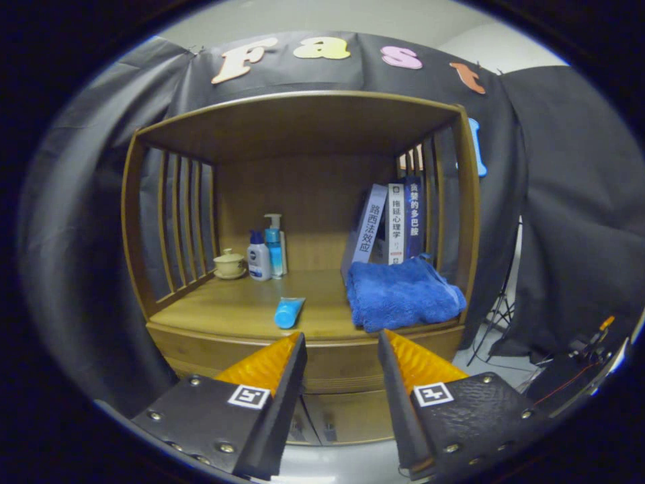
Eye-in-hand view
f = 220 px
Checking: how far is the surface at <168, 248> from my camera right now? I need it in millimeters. 366
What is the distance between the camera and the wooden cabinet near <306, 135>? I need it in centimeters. 41.4
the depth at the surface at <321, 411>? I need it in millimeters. 274
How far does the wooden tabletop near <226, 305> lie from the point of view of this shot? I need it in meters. 0.380
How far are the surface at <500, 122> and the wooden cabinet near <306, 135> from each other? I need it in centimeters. 93.2
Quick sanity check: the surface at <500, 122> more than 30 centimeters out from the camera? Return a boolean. True
